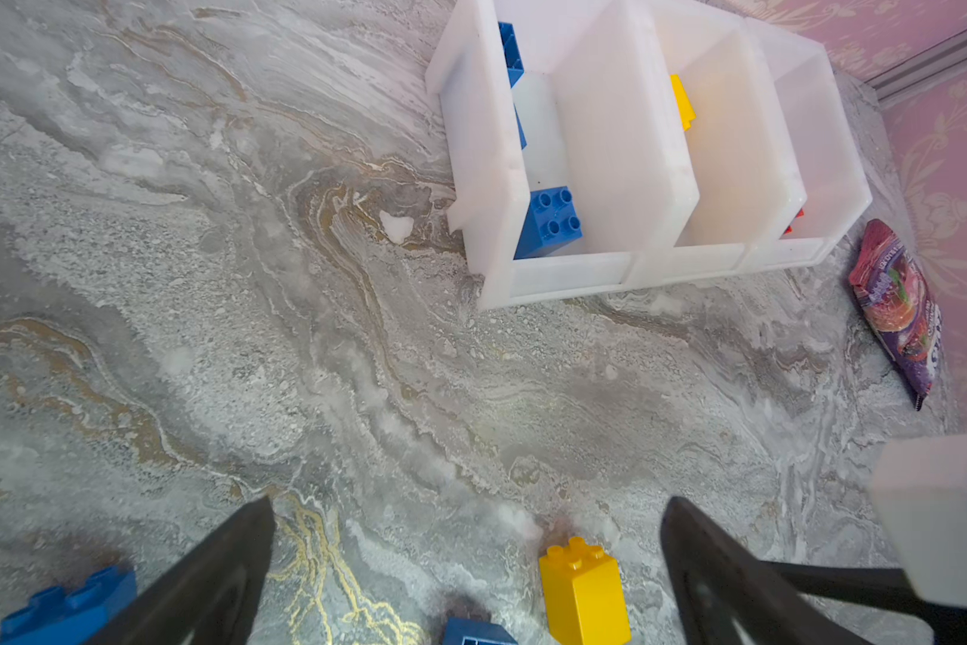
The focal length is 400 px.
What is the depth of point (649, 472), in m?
0.285
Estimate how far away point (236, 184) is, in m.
0.211
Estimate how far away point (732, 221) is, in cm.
32.0
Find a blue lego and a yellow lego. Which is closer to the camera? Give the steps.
Blue lego: pixel (553, 228), depth ≈ 23.9 cm
Yellow lego: pixel (588, 623), depth ≈ 20.8 cm
Compare the depths: 20.8 < 23.9
Closer to the camera: yellow lego
